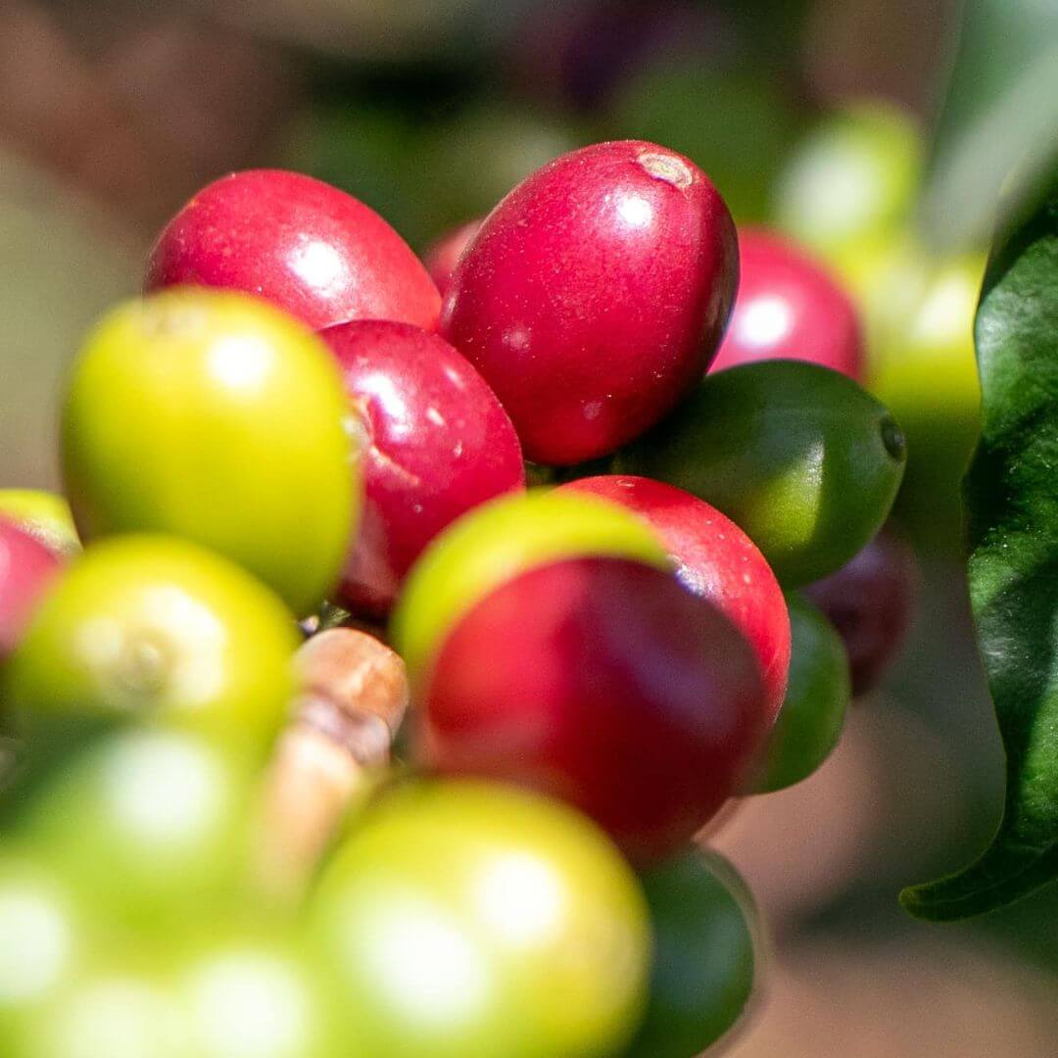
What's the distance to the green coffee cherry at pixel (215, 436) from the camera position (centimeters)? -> 8.5
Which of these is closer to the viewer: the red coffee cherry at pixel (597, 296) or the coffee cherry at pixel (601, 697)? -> coffee cherry
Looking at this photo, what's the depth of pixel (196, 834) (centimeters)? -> 7.2
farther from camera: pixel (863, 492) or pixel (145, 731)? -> pixel (863, 492)
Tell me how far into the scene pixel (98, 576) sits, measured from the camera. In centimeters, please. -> 8.0
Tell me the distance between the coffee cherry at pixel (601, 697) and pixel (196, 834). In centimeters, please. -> 1.8
